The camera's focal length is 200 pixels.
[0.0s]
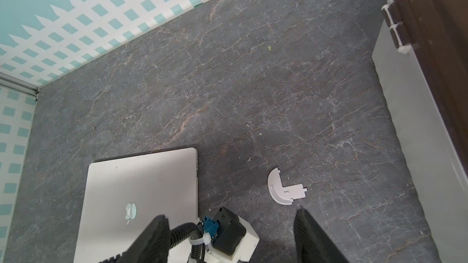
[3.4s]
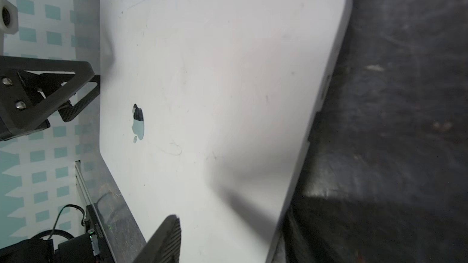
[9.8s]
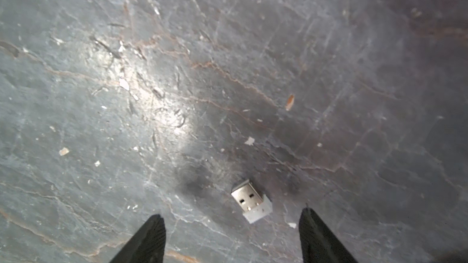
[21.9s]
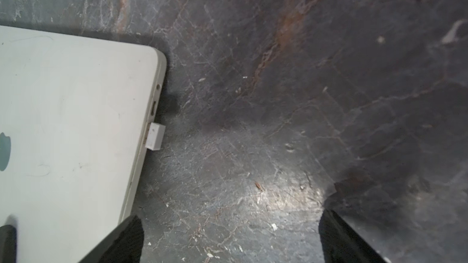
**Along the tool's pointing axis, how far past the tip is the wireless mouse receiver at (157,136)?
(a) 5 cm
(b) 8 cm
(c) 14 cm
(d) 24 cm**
a

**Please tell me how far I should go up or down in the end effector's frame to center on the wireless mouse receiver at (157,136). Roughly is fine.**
Up by 2 cm

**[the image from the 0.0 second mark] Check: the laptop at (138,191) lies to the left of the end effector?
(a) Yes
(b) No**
a

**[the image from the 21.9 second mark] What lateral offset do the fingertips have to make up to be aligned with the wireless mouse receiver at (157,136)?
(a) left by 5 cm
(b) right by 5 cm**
a

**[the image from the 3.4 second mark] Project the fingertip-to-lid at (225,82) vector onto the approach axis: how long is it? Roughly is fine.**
4 cm

